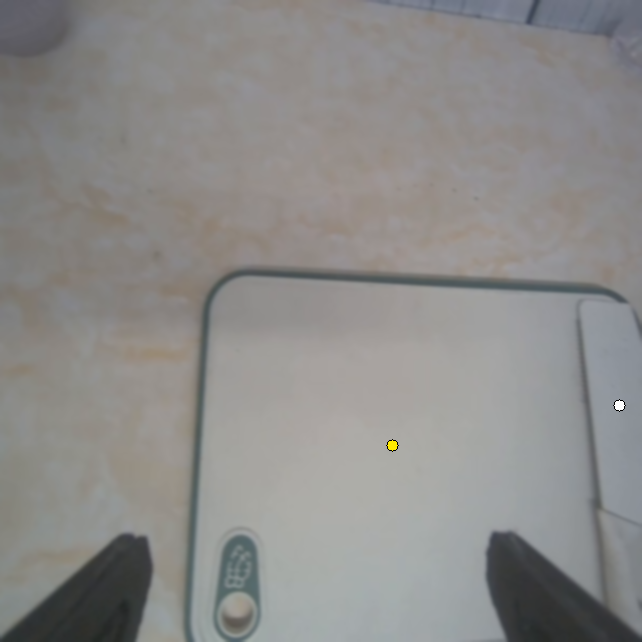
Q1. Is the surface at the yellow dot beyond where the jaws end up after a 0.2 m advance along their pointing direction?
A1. No.

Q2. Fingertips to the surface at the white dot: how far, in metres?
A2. About 0.366 m.

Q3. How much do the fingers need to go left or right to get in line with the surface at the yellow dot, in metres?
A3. Right 0.075 m.

